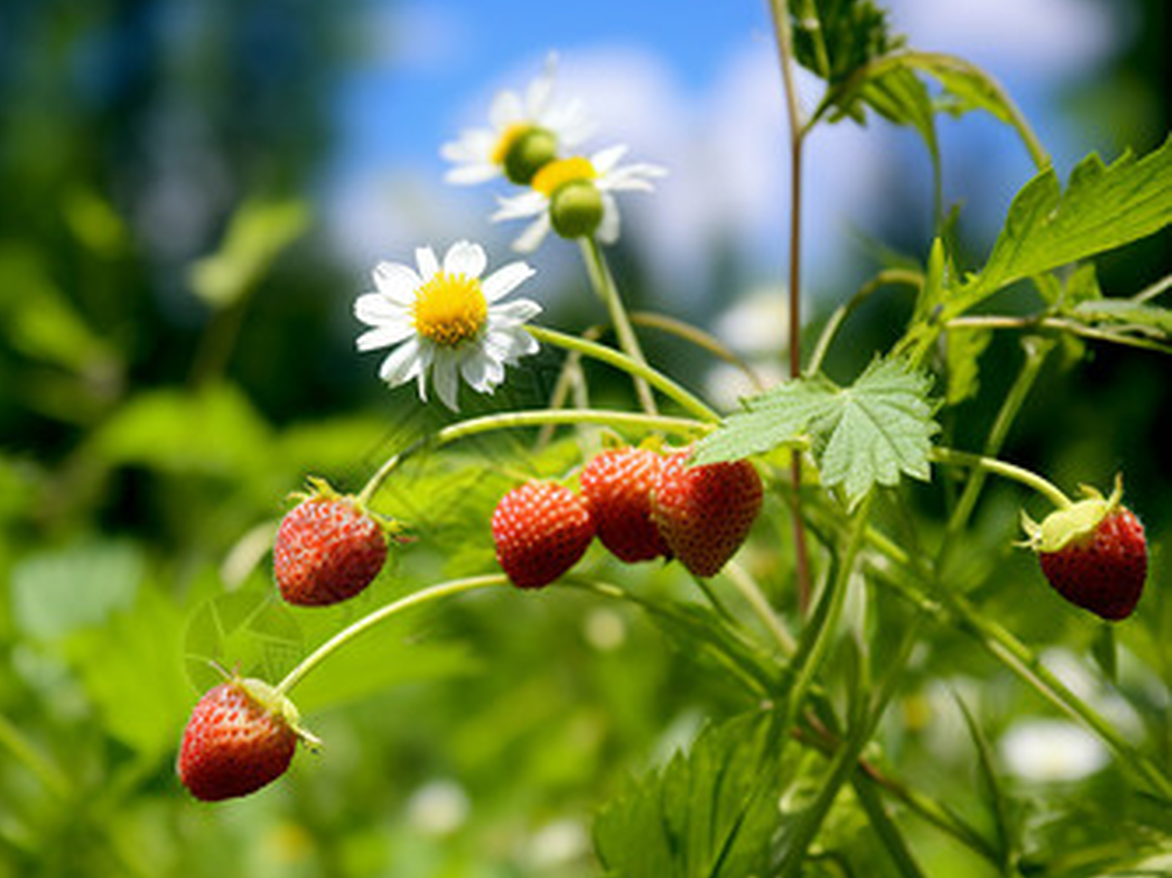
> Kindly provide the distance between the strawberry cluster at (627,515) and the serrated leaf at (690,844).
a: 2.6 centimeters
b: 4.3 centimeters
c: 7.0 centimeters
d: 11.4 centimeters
b
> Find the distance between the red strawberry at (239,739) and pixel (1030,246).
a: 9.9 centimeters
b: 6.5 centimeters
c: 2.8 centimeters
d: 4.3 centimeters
a
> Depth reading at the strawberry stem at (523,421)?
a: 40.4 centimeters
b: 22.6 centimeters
b
